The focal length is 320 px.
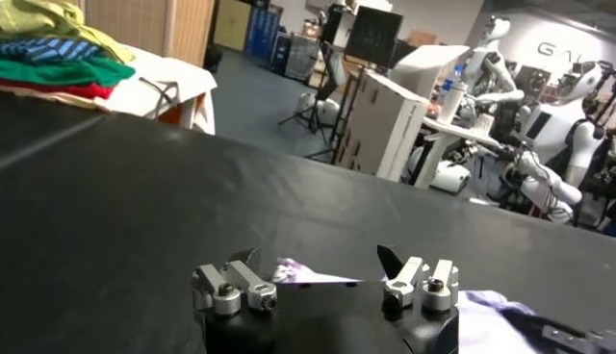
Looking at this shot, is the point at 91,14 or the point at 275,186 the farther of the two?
the point at 91,14

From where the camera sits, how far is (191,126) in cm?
115.0

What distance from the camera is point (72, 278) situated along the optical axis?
0.261m

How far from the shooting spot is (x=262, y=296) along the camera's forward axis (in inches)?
6.01

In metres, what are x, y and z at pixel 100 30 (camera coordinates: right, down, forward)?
(-1.240, -0.882, 1.866)

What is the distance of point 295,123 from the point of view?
142.49 inches

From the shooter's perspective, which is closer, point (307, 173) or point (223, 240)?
point (223, 240)

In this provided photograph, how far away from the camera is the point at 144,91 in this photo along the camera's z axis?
72.0 cm

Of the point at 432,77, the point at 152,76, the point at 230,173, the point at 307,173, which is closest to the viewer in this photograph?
the point at 230,173

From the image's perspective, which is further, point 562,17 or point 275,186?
point 562,17

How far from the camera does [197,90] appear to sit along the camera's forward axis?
96.5cm

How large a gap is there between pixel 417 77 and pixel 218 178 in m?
2.418

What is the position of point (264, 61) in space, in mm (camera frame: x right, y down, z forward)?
(-918, -2421, 6523)

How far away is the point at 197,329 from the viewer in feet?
0.831

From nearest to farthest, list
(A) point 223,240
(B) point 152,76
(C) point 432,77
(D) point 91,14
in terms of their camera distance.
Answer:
(A) point 223,240 < (B) point 152,76 < (D) point 91,14 < (C) point 432,77

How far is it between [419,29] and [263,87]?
9.961 feet

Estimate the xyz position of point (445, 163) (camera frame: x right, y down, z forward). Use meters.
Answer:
(1.264, -0.141, 2.919)

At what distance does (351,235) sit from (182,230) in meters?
0.217

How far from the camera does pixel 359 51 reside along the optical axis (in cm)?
211.0

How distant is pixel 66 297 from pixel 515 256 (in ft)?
1.946

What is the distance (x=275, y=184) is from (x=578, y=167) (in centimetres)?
189.5

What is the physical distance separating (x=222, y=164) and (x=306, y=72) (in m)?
5.747

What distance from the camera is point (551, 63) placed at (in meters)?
5.195
